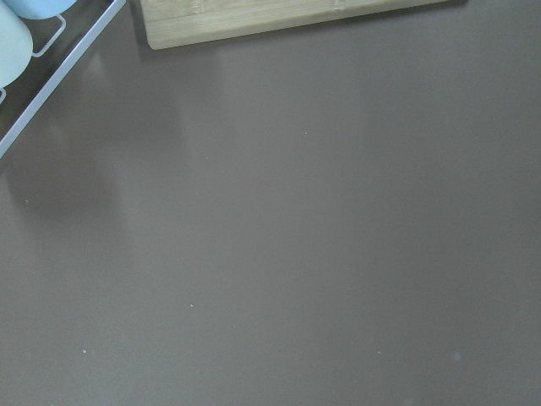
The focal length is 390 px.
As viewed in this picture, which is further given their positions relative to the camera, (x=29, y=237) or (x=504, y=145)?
(x=504, y=145)

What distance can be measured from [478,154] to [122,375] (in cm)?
40.9

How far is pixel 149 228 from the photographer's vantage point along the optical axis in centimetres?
37.7

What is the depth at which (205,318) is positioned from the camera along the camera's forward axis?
0.38 meters

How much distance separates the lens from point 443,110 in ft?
1.29

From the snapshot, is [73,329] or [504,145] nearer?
[73,329]

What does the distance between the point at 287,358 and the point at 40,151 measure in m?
0.31

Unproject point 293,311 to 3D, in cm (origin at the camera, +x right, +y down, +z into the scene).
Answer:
(2.2, 10.3, 38.1)

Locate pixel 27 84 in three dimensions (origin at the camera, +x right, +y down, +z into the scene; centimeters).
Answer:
(-23.0, -11.4, 36.9)

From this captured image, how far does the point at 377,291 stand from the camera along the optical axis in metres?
0.39

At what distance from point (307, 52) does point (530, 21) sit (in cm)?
23.5

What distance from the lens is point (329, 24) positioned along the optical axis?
1.283 ft

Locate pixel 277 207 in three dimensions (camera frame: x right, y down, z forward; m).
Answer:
(0.007, 0.002, 0.383)

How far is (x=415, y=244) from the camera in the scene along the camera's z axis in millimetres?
389

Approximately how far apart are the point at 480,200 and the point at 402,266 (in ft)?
0.34

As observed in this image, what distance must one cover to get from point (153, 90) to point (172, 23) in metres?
0.06

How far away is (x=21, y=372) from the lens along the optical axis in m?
0.37

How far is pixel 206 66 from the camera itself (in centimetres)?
38.4

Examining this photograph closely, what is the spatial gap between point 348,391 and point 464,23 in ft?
1.26

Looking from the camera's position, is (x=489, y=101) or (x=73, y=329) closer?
(x=73, y=329)

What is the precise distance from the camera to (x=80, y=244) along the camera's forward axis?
0.37m
